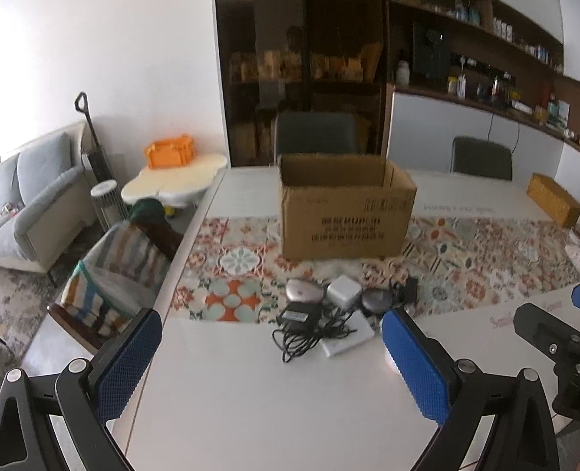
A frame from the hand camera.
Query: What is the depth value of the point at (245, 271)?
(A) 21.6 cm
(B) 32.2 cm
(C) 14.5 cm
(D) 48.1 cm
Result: D
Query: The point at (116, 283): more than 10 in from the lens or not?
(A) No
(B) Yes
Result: B
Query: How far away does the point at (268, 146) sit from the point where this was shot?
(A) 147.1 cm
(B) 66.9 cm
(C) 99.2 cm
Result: A
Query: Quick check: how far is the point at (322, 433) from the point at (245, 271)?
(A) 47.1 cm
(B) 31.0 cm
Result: B
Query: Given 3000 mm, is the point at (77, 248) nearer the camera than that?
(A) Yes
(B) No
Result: A
